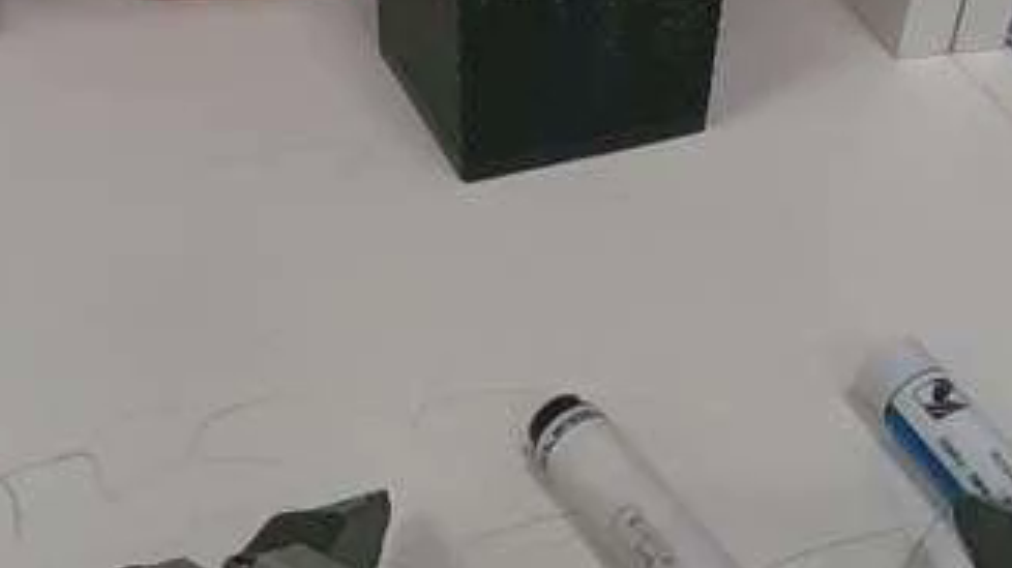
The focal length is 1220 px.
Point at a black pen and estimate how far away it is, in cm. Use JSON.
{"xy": [637, 519], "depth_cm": 22.0}
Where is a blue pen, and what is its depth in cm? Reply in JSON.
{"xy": [957, 439], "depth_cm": 23.3}
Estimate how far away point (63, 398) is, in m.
0.24
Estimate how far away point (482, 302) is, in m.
0.28
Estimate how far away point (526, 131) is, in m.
0.31
